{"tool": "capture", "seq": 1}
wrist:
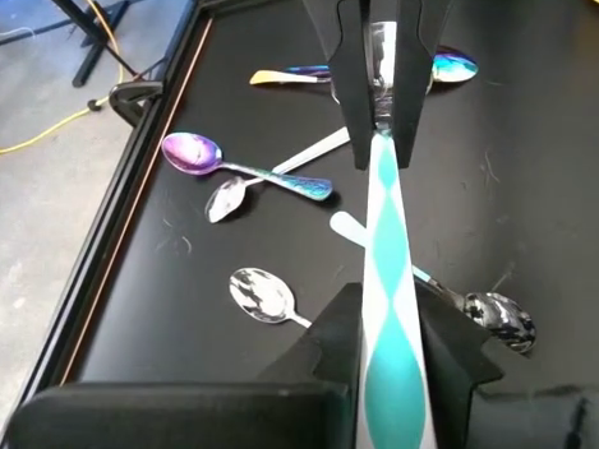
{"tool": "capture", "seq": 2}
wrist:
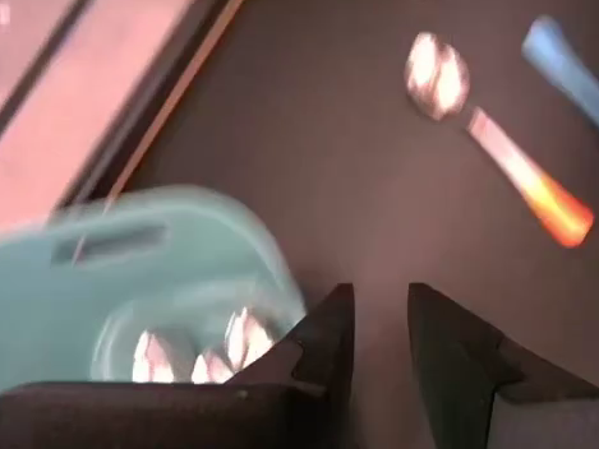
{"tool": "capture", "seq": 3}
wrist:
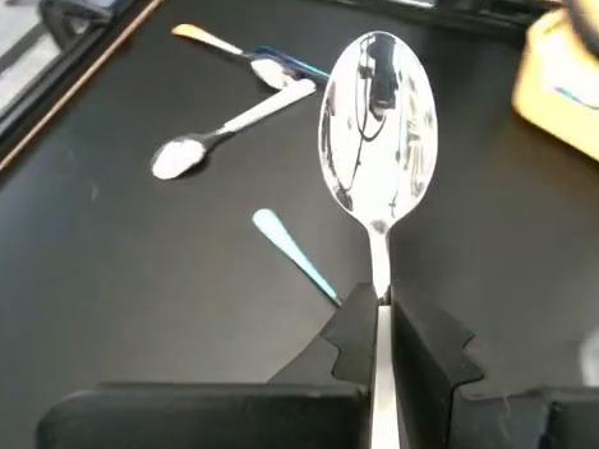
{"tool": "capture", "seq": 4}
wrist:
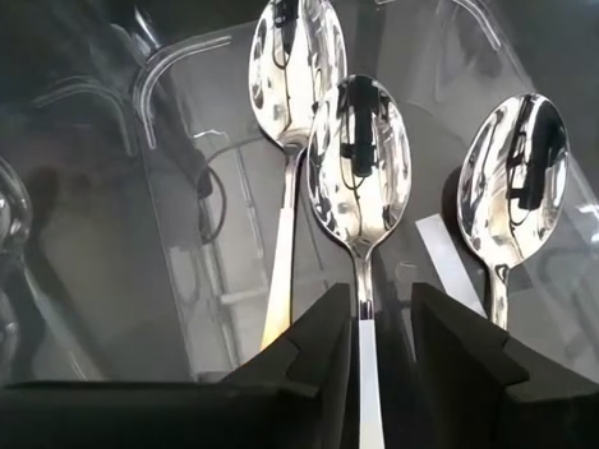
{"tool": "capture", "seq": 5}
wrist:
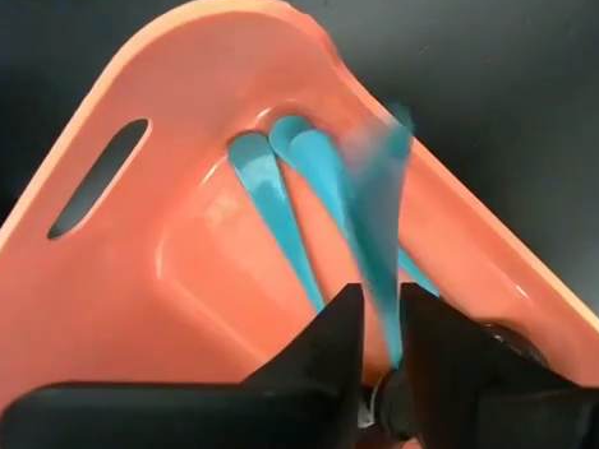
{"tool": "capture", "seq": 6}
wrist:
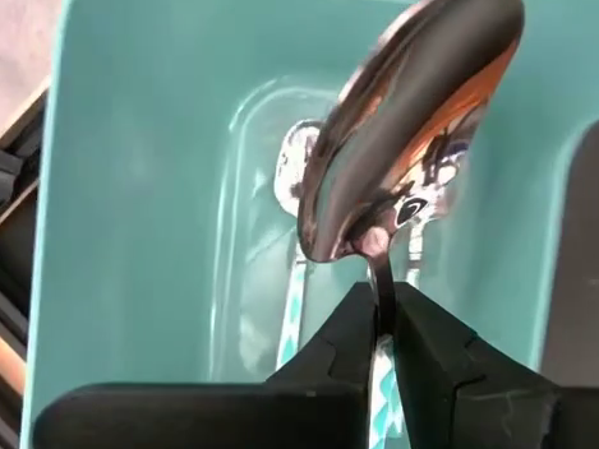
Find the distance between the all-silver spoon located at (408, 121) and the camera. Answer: 8.1 centimeters
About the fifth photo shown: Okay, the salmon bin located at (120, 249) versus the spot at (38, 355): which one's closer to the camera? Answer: the spot at (38, 355)
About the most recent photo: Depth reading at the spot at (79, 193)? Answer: 15.7 centimeters
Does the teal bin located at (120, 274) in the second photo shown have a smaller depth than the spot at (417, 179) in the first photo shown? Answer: yes
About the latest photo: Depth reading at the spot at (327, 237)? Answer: 9.6 centimeters
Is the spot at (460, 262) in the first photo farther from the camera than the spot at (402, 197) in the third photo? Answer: yes
